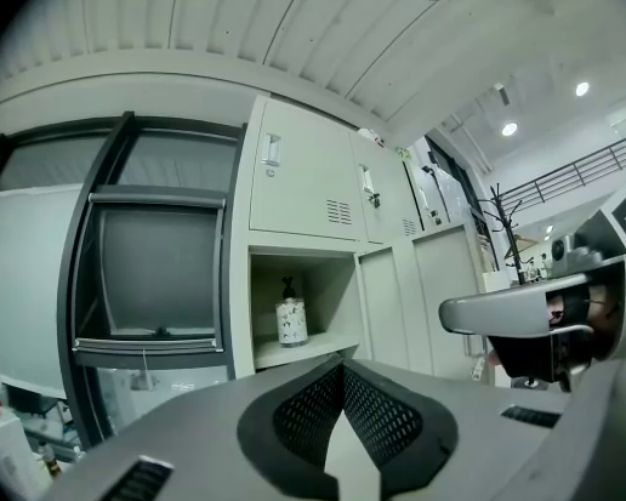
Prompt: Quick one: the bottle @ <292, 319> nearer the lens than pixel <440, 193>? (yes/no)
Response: yes

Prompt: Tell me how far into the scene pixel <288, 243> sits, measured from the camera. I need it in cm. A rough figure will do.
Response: 36 centimeters

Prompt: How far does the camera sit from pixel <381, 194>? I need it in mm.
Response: 541 millimeters

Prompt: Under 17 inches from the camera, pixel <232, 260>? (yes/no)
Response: yes

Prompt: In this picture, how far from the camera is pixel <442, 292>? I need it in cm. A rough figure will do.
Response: 27 centimeters

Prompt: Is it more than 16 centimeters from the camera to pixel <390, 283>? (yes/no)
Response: yes

